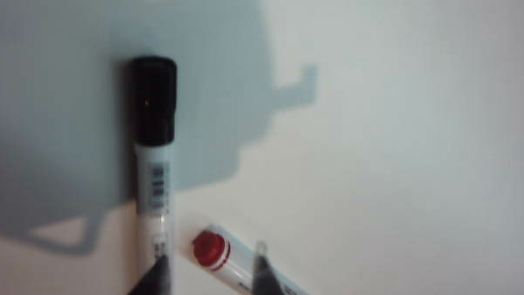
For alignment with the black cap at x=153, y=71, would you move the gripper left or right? From what I can see, left.
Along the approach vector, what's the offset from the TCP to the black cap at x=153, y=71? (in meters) Roughly 0.061 m ahead of the tips.
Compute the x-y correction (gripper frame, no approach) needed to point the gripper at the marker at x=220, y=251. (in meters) Shift 0.005 m left and 0.061 m down.
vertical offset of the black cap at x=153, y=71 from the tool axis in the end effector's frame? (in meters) Move the gripper 0.025 m up.
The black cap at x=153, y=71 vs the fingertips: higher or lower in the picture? The black cap at x=153, y=71 is higher in the picture.
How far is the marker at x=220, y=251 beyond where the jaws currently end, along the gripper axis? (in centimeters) 6.0 cm ahead.
